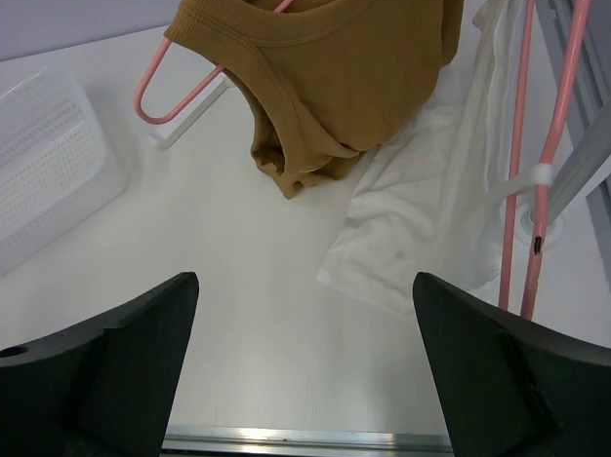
line length point (207, 13) to point (7, 242) (m)	0.51
point (590, 245) range from camera (m)	0.45
nearer to lens (point (7, 242) / point (249, 62))	point (249, 62)
camera-to-point (165, 143) distance (m)	0.63
point (188, 67) depth from viewpoint (m)	0.69
farther target (point (236, 391), point (207, 13))	point (236, 391)
